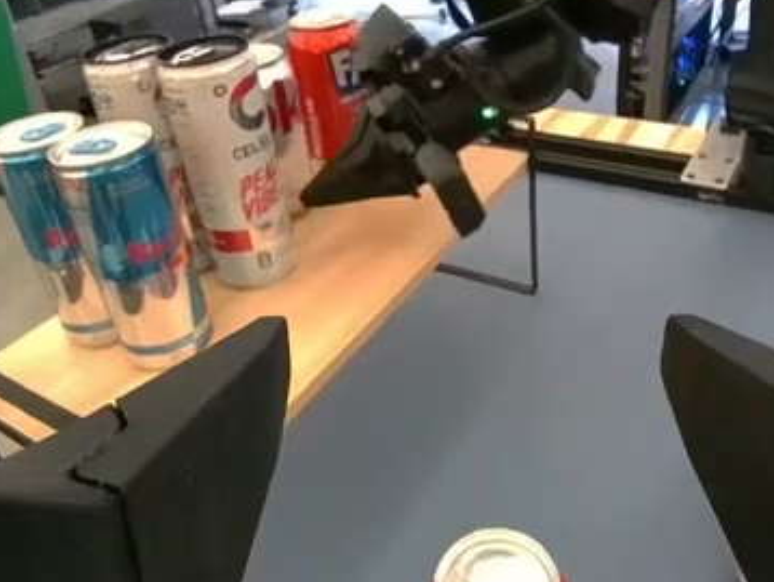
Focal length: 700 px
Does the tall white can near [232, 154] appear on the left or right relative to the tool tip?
Left.
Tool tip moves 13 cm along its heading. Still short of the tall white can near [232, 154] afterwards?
Yep.
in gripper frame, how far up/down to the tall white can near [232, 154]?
4.4 cm down.
